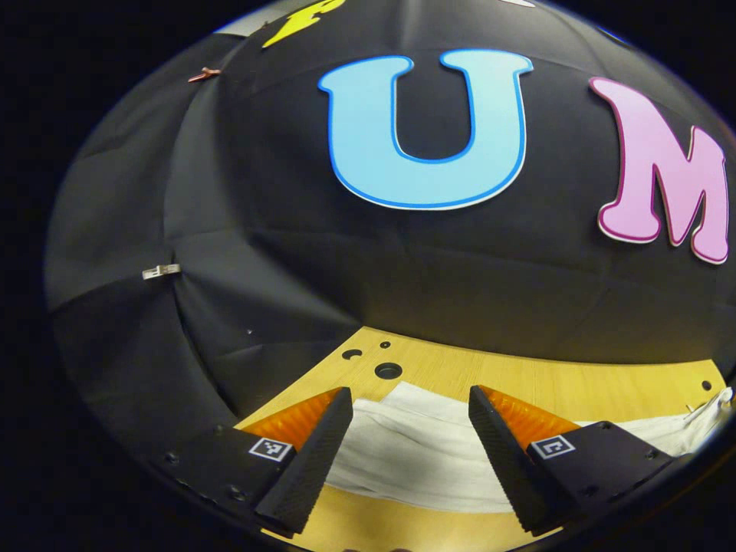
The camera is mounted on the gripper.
Input: Given the small square black-and-white marker seen at 270,448 and the spot at 405,458, return the one farther from the camera.
Output: spot at 405,458
Input: Would the spot at 237,258 be more than 30 centimeters from the camera in this shot?
Output: yes
Input: what is distance between the spot at 242,275 and the small square black-and-white marker seen at 270,448
[centimeters] Just the number.
Output: 61.9
